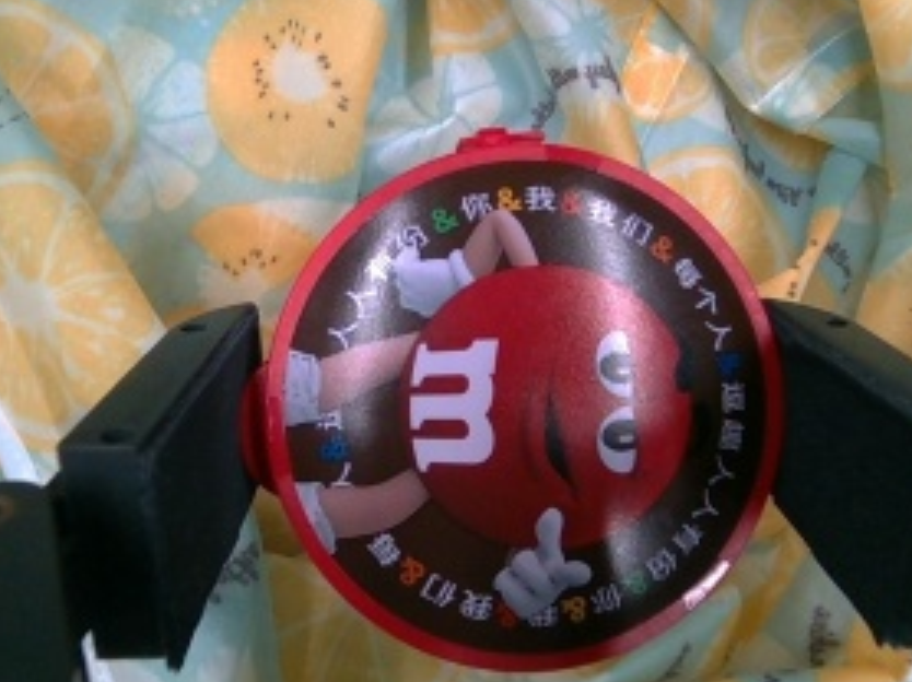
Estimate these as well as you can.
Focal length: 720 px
### Estimate the real-world distance between the round candy tub near x=513, y=408 and the lemon-print cloth bag near x=293, y=63. Report lengths in millimetres. Roughly is fine.
105 mm

### How wide do my fingers need to spread to hold the round candy tub? Report lengths in millimetres. Roughly is fine.
63 mm

### Which is nearer in depth, the lemon-print cloth bag or the round candy tub?
the round candy tub

